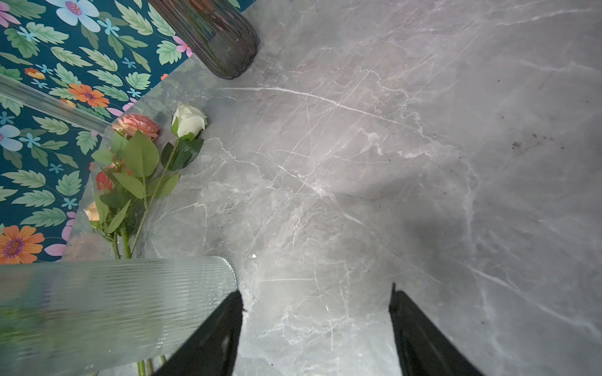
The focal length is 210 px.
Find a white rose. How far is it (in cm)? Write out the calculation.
Position in the image: (191, 118)
Endpoints: (185, 135), (194, 107)
Span in pixels = √((194 - 185)² + (135 - 107)²) = 29 px
Real span ≈ 4.7 cm
Distance = focal length · real span / span in pixels = 210 · 4.7 / 29 = 34.0 cm
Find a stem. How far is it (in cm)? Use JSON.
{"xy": [176, 145], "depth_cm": 35.5}
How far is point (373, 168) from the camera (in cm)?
20.1
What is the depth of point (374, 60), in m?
0.239
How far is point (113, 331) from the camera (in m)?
0.154
